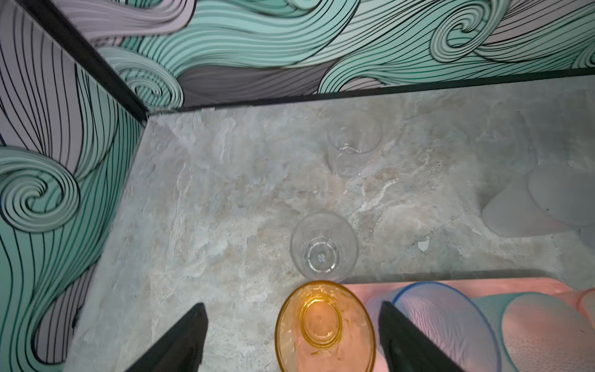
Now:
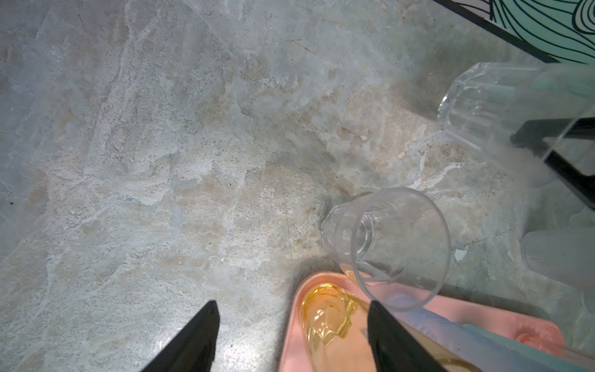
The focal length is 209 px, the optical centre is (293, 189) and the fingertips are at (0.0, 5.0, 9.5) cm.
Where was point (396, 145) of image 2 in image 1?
[339, 187]
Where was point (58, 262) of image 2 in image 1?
[156, 324]
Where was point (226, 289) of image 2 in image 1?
[248, 319]
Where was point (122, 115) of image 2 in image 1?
[180, 233]
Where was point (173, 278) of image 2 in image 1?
[215, 319]
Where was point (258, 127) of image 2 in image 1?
[249, 212]
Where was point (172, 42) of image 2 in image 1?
[199, 187]
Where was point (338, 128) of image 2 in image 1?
[297, 193]
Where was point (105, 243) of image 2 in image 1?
[178, 306]
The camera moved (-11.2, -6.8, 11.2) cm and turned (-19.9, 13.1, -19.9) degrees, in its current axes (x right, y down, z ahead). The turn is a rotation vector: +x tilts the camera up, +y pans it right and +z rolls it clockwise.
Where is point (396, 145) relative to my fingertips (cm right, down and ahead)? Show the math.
Match in image 1: (339, 187)
Lens distortion: small
Corrected for the turn = (339, 187) rotated by (19.9, -13.1, 19.9) degrees = (303, 122)
Disparity in x = 303 - 396 = -93 px
Pixels from centre = 303 - 293 = 10 px
Depth = (focal length × move right - pixels from centre × move ahead) / disparity = (209 × (-11.2) - 10 × 11.2) / (-93) = (-2340.8 - 112) / (-93) = -2452.8 / (-93) = 26.4 cm
Right of the camera ≈ 12.9 cm
Down from the camera ≈ -5.2 cm
From the fingertips = (right, down, depth) - fingertips = (12.9, -5.2, 26.4) - (0.0, 5.0, 9.5) = (12.9, -10.2, 16.9) cm
If I closed now, would that point be between the fingertips? no
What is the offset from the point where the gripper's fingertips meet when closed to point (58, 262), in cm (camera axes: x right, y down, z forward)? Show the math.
Match in image 1: (156, 324)
Lens distortion: small, but non-square pixels can throw off triangulation
Depth ≈ 18.3 cm
Right of the camera ≈ -20.7 cm
Down from the camera ≈ 6.0 cm
From the fingertips = (right, down, depth) - fingertips = (-20.7, 6.0, 18.3) - (0.0, 5.0, 9.5) = (-20.7, 1.0, 8.8) cm
If I closed now, would that point be between the fingertips? no
